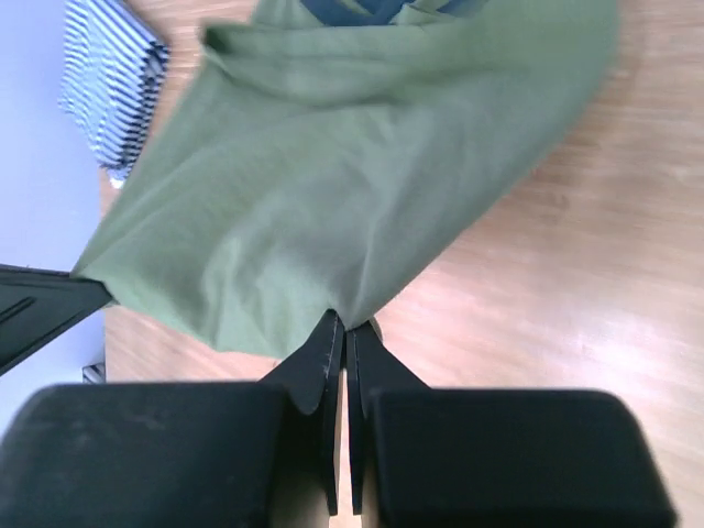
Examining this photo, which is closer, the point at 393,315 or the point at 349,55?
the point at 349,55

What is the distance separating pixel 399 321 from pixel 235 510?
0.306 m

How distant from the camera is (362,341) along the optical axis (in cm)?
10.5

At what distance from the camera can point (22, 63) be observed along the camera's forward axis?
57.2cm

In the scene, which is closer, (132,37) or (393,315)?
(393,315)

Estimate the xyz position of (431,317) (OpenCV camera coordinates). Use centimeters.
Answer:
(5.7, 3.9, 31.3)

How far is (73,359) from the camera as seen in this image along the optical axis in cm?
74.0

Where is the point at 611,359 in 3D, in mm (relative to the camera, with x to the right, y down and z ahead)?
(148, 55, 245)

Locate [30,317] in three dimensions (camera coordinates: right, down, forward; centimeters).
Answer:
(-17.5, 2.9, 23.1)

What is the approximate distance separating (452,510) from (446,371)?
0.971ft

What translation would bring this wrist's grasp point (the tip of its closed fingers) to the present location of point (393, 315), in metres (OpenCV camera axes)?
(0.033, 0.022, 0.184)

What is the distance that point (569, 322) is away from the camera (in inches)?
10.07

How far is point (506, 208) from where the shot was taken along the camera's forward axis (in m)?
0.269

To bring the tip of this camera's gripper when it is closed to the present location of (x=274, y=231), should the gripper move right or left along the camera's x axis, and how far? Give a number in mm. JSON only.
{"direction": "left", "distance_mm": 41}

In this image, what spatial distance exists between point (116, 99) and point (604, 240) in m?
0.520

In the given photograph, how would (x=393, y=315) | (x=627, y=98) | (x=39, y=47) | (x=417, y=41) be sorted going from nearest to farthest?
(x=627, y=98)
(x=417, y=41)
(x=393, y=315)
(x=39, y=47)

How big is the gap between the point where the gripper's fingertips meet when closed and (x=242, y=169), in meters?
0.155

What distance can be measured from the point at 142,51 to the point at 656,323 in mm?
515

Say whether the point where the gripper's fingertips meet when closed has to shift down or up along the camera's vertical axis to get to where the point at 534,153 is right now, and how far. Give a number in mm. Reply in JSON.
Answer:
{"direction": "up", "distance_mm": 78}

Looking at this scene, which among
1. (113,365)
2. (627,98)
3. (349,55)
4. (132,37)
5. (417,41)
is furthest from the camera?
(113,365)

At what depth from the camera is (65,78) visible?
1.963ft

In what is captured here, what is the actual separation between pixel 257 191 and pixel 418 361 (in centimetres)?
17.2

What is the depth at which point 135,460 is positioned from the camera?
3.1cm

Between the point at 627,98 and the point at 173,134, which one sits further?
the point at 173,134

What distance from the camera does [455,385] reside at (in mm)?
308

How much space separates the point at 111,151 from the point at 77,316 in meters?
0.348

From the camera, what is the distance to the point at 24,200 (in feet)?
2.027
